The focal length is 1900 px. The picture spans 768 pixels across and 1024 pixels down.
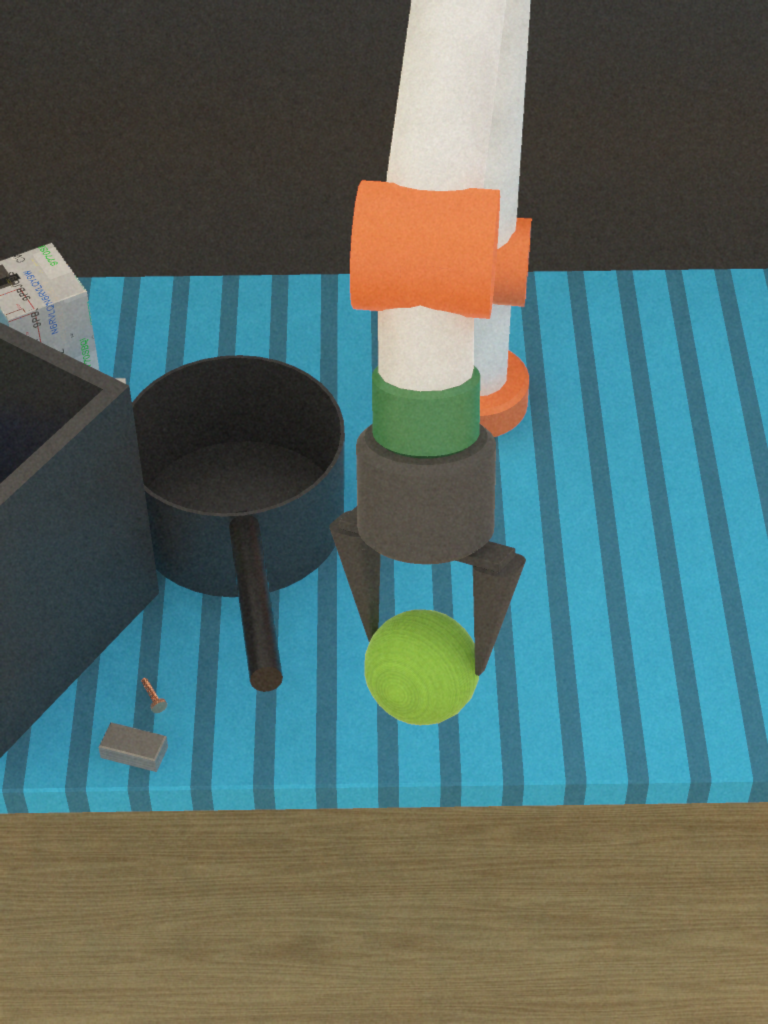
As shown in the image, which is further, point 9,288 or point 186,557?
point 9,288

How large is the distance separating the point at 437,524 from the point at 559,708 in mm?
377

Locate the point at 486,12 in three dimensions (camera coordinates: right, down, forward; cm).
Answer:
(5.5, -26.8, 102.1)

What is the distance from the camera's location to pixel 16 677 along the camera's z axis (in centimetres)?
132.0

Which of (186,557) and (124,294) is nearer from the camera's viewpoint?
(186,557)

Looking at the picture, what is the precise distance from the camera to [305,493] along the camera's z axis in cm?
138.9

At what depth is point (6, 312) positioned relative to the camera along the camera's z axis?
1.524 m

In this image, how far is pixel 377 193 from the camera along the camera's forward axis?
0.980 meters

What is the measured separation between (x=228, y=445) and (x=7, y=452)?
0.203 m

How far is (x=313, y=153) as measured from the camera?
1854 millimetres

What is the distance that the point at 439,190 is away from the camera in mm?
982

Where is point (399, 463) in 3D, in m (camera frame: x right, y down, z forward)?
(0.008, -0.026, 1.027)

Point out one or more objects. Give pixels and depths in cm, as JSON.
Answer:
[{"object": "bolt", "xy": [157, 702], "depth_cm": 136.6}, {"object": "box", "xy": [47, 303], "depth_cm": 153.1}]

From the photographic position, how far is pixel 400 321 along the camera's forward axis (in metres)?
0.996

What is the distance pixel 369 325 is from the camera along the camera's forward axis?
1651mm

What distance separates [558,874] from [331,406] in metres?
0.900

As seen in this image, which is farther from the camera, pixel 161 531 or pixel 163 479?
pixel 163 479

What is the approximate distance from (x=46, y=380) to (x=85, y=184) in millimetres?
609
